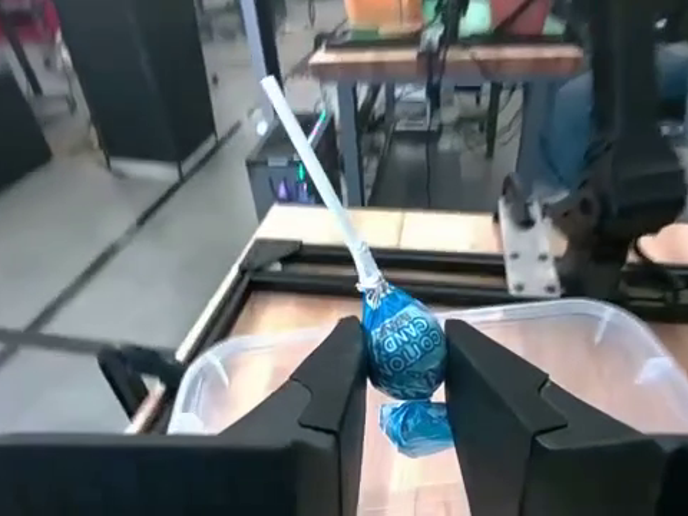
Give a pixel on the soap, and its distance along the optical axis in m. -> I can't see the soap here.
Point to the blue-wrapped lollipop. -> 403,349
